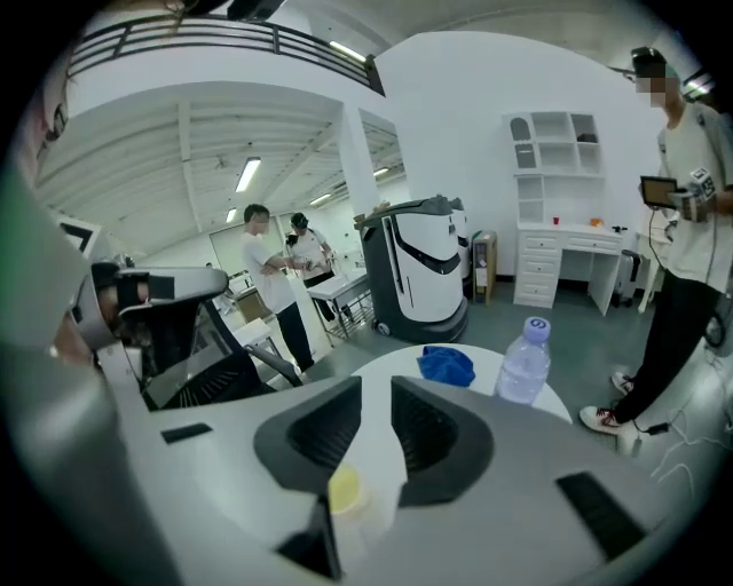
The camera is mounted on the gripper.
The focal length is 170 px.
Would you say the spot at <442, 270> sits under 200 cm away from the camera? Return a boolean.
true

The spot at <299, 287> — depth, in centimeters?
The spot at <299, 287> sits about 361.6 cm away.

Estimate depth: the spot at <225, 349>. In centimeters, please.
It's 55.6 cm away.

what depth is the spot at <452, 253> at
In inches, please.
About 43.6 in from the camera.

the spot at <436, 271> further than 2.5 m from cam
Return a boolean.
false

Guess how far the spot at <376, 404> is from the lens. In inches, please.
It's about 12.5 in away.

